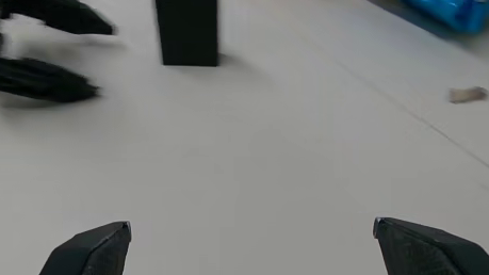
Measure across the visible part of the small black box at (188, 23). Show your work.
Real size ≈ 4.1 cm
Endpoints: (158, 24), (218, 23)
Size in pixels = sqrt((218 - 158)^2 + (24 - 23)^2) = 60 px
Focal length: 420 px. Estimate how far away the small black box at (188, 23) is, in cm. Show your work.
Distance = focal length * real size / size in pixels = 420 * 4.1 / 60 = 28.7 cm
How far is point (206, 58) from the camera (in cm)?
31.6
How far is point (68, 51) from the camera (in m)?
0.328
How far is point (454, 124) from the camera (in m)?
0.282
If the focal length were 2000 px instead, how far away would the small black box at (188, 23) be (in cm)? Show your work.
Distance = focal length * real size / size in pixels = 2000 * 4.1 / 60 = 136.7 cm
